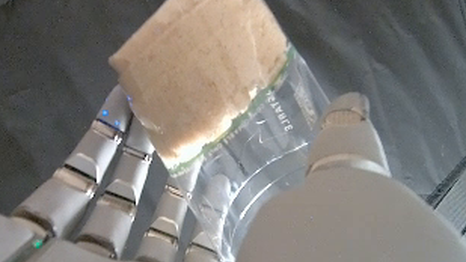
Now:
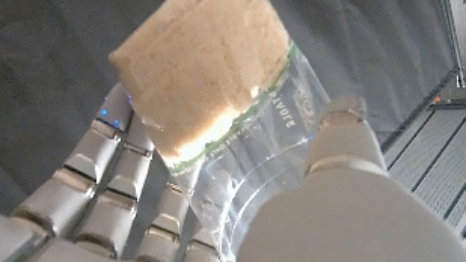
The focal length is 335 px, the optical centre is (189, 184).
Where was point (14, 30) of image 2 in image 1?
[21, 98]
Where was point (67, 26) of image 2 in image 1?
[76, 92]
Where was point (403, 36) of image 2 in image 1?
[436, 94]
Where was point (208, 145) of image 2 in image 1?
moved
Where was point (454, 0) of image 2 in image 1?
out of view
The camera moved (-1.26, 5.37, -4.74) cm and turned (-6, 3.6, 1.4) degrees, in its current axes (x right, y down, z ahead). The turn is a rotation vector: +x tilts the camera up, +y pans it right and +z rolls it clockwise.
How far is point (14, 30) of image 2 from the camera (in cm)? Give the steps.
In image 1: (21, 98)
Lens distortion: small, but non-square pixels can throw off triangulation
Depth by eye: about 48.5 cm
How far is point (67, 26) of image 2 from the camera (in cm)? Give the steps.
In image 1: (76, 92)
Lens distortion: small, but non-square pixels can throw off triangulation
Depth by eye: about 51.6 cm
